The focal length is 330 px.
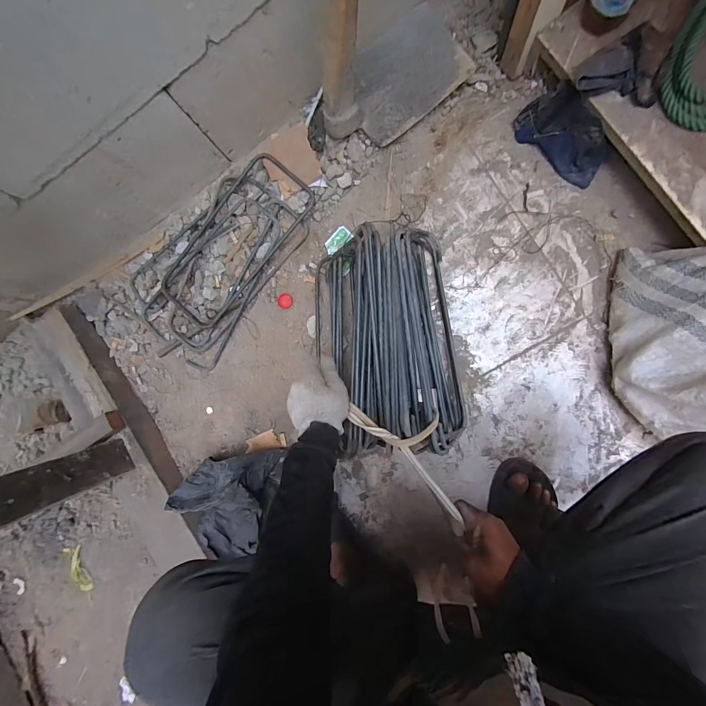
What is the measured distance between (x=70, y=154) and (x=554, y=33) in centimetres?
78.0

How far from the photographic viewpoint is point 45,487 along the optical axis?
50.1 centimetres

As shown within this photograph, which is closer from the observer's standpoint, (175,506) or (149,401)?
(175,506)

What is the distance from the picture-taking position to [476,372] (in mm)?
616

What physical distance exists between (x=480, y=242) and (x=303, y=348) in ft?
1.29

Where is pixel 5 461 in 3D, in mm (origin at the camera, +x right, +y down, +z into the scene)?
(-867, 271, 823)

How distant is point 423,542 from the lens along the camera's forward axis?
0.62 metres

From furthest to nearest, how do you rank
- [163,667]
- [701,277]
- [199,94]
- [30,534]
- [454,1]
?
[30,534] > [454,1] > [199,94] > [701,277] > [163,667]

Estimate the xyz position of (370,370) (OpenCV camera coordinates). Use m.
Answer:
(0.028, 0.028, 0.534)

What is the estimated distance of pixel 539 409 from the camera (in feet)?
1.96

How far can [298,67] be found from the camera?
572mm

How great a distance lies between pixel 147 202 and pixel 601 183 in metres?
0.85

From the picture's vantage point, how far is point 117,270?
0.72 meters

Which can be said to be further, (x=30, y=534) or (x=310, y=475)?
(x=30, y=534)

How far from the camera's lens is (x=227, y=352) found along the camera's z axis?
0.70 m

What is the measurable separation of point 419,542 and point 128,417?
634 millimetres

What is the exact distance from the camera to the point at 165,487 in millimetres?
664

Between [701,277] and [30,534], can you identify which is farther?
[30,534]

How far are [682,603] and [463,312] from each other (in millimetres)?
451

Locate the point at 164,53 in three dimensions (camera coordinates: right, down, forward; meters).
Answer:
(-0.264, -0.419, 0.462)

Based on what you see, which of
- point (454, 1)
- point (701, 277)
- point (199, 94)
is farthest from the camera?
point (454, 1)

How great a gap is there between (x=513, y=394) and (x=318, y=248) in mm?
465

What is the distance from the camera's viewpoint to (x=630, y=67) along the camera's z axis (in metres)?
0.47
